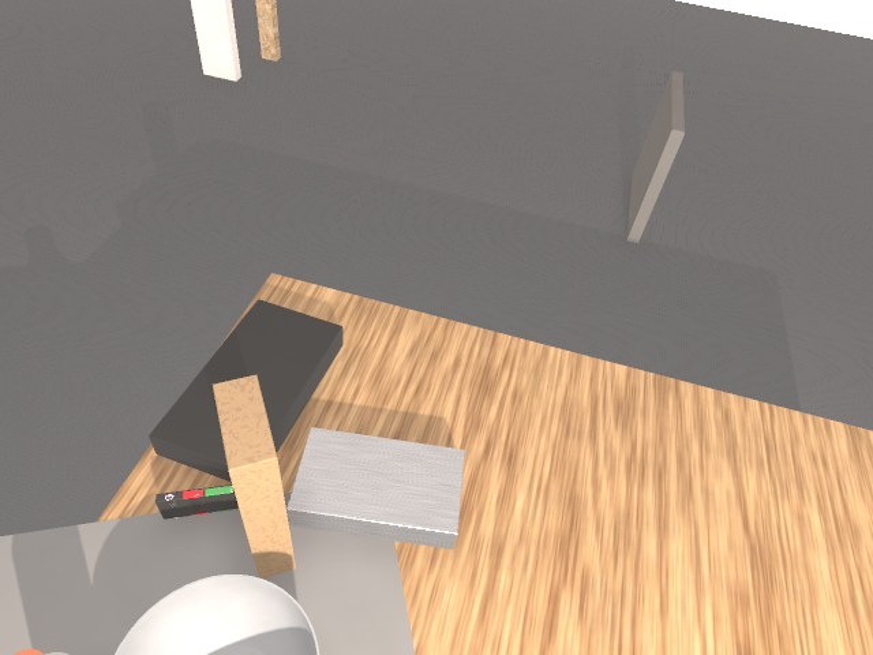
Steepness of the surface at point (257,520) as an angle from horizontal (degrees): 90°
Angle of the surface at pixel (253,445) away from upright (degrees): 90°
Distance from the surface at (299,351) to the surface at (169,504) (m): 0.21 m
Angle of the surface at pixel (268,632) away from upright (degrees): 38°
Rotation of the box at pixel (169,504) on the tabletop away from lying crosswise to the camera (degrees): 11°
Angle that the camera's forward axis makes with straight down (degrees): 44°
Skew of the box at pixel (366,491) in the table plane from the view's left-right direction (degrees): 6°
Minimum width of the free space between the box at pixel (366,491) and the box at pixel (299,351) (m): 0.03 m
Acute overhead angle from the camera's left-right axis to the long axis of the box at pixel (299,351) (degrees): 71°
